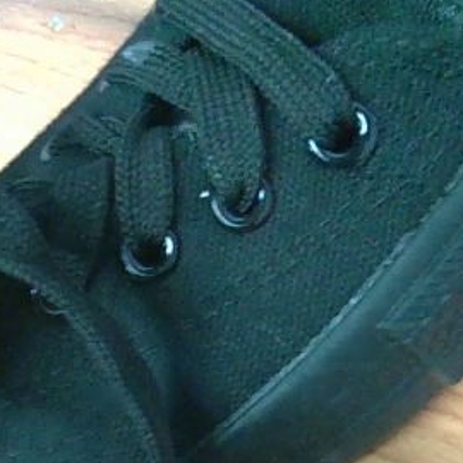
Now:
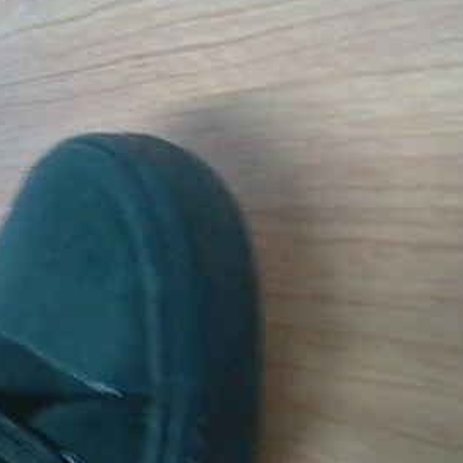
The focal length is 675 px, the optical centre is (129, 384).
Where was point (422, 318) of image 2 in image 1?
out of view
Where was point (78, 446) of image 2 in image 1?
[382, 99]
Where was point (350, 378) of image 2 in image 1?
out of view
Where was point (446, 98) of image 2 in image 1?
out of view
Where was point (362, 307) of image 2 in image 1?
out of view
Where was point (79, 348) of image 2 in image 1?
out of view
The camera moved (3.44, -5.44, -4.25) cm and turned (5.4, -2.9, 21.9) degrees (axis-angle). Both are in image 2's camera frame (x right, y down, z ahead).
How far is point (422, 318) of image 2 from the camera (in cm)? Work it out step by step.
Match in image 1: out of view, so can't triangulate
Estimated depth ≈ 13.4 cm
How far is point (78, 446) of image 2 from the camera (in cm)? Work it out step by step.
Match in image 1: (382, 99)
Lens distortion: small
With the camera's turn undone = (382, 99) rotated by (-5.4, 2.9, -21.9) degrees = (299, 89)
Shift in y = 89 - 446 = -357 px
Pixels from centre = 89 - 384 = -295 px
Depth = (focal length × move down - pixels from centre × move ahead) / shift = (675 × (-5.44) - (-295) × (-4.25)) / (-357) = (-3672 - 1253.75) / (-357) = -4925.75 / (-357) = 13.8 cm
